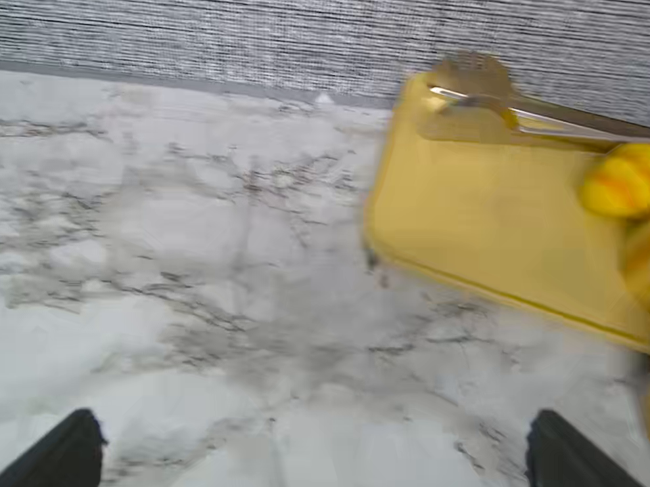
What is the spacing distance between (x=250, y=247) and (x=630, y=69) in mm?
401

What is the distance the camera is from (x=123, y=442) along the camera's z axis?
0.846 ft

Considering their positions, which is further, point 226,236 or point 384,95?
point 384,95

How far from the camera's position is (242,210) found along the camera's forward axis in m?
0.349

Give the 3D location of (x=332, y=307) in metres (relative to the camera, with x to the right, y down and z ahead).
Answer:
(0.005, 0.039, 0.310)

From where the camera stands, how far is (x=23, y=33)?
1.328 feet

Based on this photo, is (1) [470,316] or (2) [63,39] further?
(2) [63,39]

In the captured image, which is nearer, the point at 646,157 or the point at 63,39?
the point at 646,157

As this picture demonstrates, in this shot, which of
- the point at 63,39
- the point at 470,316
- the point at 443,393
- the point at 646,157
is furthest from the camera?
the point at 63,39

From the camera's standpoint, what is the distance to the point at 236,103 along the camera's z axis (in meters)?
0.415

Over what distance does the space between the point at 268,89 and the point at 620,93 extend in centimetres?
36.2

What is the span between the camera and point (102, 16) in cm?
39.3

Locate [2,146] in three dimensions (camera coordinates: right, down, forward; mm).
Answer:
(-275, -78, 365)

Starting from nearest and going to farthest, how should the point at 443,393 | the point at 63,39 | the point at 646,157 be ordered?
1. the point at 443,393
2. the point at 646,157
3. the point at 63,39

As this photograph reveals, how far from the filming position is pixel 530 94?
0.449 meters

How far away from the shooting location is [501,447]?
27.2 cm

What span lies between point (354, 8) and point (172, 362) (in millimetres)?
318

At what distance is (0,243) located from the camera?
318mm

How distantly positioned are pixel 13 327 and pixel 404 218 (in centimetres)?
28.0

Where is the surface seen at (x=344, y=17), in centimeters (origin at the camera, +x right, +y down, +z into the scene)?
(1.7, -20.0, 39.9)

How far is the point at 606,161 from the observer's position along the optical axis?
36.5cm

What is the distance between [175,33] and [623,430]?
46.5cm

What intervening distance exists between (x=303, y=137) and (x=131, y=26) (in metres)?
0.197
